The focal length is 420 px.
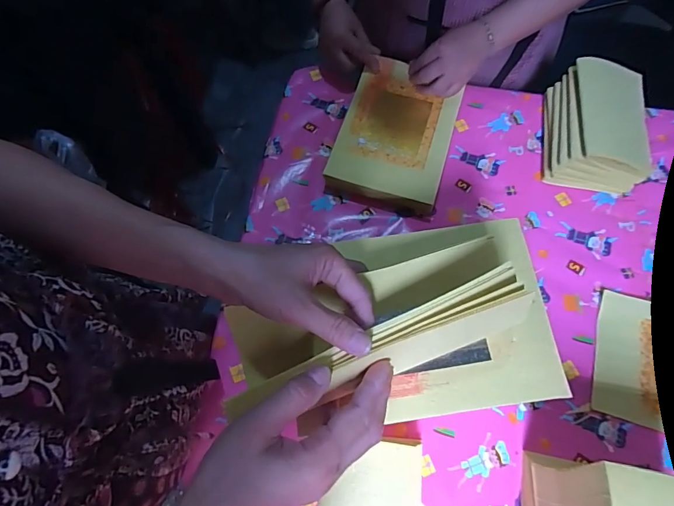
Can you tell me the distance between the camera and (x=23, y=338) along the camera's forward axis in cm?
22.2

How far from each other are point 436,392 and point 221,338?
0.315 m

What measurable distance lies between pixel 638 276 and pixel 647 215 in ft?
0.322

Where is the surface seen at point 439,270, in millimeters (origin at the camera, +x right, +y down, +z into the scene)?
(86, 14, 350)

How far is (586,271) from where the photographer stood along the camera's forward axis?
22.86 inches

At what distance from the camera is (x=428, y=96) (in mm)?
638

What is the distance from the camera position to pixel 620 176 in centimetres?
57.2

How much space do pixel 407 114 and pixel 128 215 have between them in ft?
1.514

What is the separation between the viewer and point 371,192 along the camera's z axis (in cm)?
60.5

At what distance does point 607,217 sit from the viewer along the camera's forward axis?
609mm

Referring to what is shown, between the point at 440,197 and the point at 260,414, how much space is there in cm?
45.9

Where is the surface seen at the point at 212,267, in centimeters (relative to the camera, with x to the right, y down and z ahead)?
(-8.3, 1.0, 28.1)

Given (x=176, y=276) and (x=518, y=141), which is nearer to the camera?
(x=176, y=276)

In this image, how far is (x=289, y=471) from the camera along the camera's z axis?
24.5 centimetres

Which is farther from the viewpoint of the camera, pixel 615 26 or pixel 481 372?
pixel 615 26

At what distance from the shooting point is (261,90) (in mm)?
1635

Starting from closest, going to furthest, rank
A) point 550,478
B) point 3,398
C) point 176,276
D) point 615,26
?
point 3,398
point 176,276
point 550,478
point 615,26

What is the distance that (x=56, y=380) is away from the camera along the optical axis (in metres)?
0.237

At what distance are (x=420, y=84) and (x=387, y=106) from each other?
0.058m

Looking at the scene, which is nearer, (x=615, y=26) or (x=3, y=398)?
(x=3, y=398)

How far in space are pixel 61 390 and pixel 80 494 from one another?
86 millimetres

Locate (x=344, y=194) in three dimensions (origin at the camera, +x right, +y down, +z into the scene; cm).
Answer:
(1.1, -8.7, 63.0)

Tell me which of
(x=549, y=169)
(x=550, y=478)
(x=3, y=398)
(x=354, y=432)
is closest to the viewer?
(x=3, y=398)
